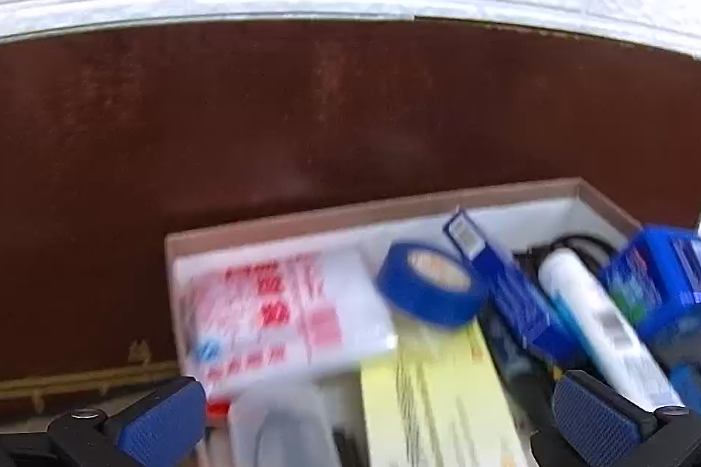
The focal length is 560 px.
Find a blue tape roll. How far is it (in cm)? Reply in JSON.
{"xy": [429, 282], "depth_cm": 27.2}
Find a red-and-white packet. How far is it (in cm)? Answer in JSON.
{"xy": [279, 318], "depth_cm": 26.6}
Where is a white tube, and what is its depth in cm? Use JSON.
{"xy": [600, 322], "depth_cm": 27.3}
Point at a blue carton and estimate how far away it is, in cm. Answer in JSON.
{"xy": [516, 292], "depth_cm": 28.3}
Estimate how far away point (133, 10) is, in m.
0.263
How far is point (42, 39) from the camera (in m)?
0.230
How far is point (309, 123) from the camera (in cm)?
31.3
